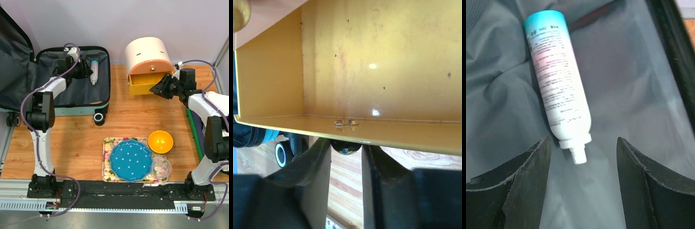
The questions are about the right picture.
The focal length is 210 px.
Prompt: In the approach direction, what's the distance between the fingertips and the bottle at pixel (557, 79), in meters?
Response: Approx. 0.073 meters.

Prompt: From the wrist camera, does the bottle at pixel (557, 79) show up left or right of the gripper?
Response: Should be left.

